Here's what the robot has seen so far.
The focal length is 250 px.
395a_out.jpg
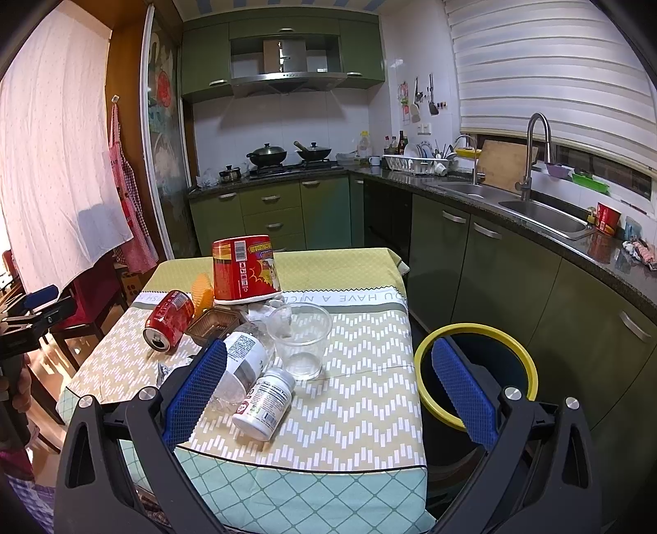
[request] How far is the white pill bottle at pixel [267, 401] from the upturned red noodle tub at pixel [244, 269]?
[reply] 222 millimeters
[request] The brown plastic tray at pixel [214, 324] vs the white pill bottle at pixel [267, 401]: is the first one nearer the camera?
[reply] no
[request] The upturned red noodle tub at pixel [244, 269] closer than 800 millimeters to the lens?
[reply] yes
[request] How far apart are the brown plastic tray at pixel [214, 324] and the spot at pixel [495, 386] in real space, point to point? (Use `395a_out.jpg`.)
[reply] 380 millimeters
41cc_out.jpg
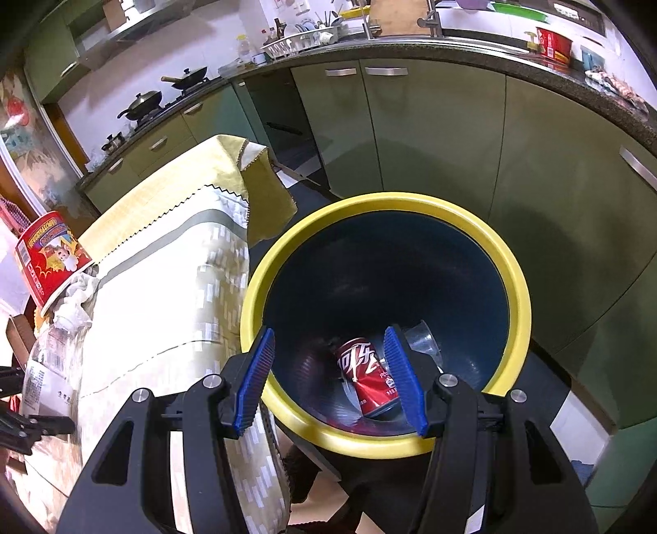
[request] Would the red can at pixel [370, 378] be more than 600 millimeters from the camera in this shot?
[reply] no
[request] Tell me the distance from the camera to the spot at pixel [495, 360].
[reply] 155 millimeters
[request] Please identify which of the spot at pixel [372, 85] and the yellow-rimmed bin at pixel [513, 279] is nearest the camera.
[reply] the yellow-rimmed bin at pixel [513, 279]
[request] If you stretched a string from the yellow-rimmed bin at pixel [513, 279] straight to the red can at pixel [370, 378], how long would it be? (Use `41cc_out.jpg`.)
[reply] 225 millimeters
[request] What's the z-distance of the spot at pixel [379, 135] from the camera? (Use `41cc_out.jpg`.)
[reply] 677 millimeters
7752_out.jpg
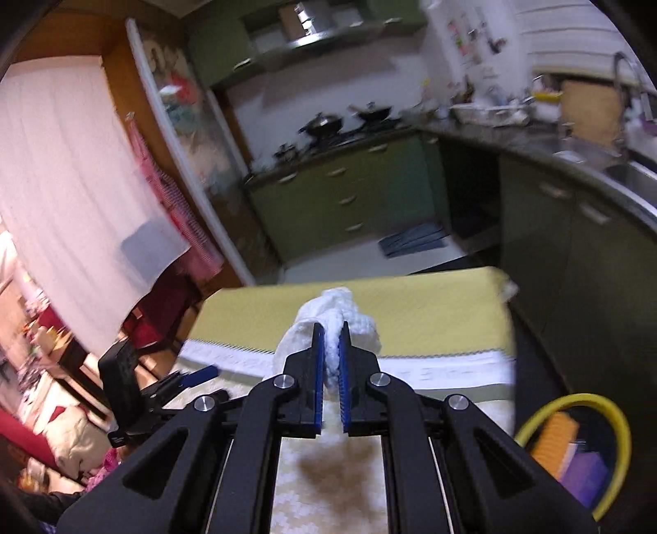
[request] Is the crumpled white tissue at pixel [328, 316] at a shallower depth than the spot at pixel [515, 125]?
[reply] yes
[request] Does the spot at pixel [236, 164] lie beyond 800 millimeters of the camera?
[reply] yes
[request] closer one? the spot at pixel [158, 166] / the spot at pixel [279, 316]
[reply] the spot at pixel [279, 316]
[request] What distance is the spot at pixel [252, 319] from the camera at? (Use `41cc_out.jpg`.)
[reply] 197 millimeters
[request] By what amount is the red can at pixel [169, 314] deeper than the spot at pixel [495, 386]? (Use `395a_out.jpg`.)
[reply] 294 millimeters
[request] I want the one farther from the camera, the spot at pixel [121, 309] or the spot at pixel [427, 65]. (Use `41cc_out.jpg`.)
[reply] the spot at pixel [427, 65]
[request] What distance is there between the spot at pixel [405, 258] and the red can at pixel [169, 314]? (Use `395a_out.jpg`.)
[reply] 1240 millimeters
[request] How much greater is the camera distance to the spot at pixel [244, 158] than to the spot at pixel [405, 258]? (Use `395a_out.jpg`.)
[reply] 721 millimeters
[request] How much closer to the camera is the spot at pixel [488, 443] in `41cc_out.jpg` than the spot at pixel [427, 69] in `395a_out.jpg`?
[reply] 1297 millimeters
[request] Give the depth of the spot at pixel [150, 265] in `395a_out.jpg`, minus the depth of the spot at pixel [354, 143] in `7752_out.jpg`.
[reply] -331 millimeters
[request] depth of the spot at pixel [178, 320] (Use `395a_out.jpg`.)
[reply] 377 millimeters
